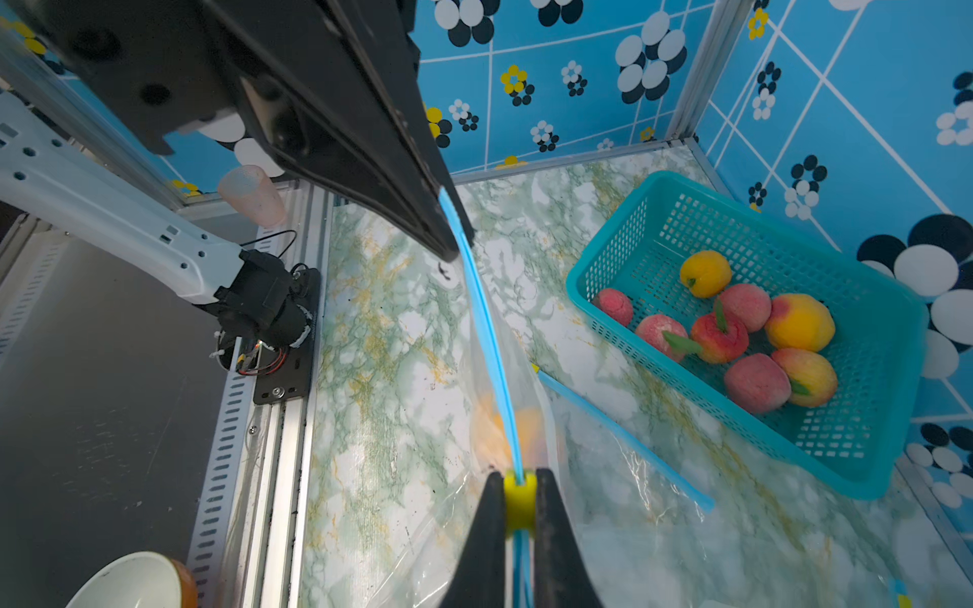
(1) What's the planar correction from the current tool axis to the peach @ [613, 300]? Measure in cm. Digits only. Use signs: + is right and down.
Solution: 14.3, 12.2
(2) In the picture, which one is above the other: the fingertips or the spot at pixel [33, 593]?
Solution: the fingertips
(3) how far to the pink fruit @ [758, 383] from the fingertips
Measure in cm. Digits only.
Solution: 42.8
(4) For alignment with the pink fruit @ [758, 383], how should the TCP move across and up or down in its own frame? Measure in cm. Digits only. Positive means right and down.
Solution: 29.4, 17.5
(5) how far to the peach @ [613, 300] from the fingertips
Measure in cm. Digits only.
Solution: 39.9
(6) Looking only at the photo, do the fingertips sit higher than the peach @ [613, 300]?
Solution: no
